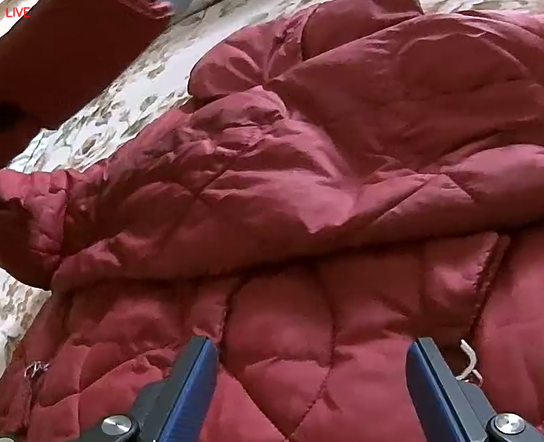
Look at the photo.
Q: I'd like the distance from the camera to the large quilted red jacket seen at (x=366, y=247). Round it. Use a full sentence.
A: From where the picture was taken, the large quilted red jacket seen at (x=366, y=247) is about 8 inches away.
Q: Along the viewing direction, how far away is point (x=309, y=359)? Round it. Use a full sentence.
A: The depth at point (x=309, y=359) is 7 inches.
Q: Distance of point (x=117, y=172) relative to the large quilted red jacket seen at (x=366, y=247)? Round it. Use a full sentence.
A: The distance of the large quilted red jacket seen at (x=366, y=247) from point (x=117, y=172) is about 9 inches.
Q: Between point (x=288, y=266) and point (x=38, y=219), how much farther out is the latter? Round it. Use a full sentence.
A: Point (x=38, y=219) is farther from the camera than point (x=288, y=266) by 4 inches.
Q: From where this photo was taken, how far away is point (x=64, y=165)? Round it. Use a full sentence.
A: The camera sees point (x=64, y=165) at a depth of 27 inches.
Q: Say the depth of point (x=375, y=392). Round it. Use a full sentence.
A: Looking through the camera, point (x=375, y=392) is about 6 inches away.
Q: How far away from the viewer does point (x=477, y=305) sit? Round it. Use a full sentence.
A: Point (x=477, y=305) has a depth from the camera of 6 inches.
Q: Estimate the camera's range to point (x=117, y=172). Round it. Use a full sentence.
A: Point (x=117, y=172) sits 13 inches from the camera.
